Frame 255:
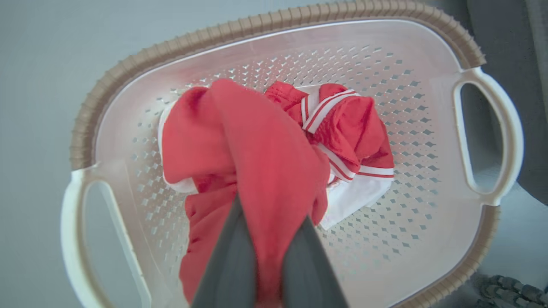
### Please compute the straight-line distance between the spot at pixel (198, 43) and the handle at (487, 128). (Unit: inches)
17.4

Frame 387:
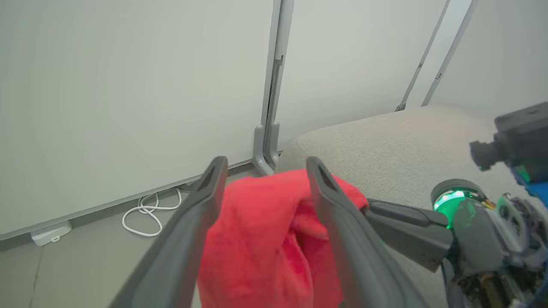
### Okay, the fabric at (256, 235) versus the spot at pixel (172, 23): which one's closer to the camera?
fabric at (256, 235)

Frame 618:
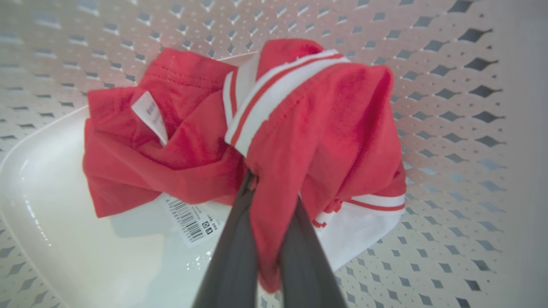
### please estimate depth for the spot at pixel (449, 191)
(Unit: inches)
4.8

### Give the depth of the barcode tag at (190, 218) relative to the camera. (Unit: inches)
6.4

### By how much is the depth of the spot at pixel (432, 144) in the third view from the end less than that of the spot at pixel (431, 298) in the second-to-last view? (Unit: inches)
3.6

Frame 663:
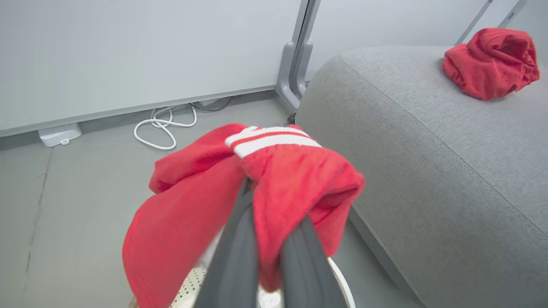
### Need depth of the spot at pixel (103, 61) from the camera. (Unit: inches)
19.3

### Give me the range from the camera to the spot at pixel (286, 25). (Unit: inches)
25.3

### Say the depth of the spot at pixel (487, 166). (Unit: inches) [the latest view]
10.6

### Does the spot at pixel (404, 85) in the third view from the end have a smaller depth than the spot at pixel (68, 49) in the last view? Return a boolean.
False

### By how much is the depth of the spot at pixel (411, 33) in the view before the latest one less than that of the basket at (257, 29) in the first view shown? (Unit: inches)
1.9

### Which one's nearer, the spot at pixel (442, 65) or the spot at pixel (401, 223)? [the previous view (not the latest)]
spot at pixel (442, 65)

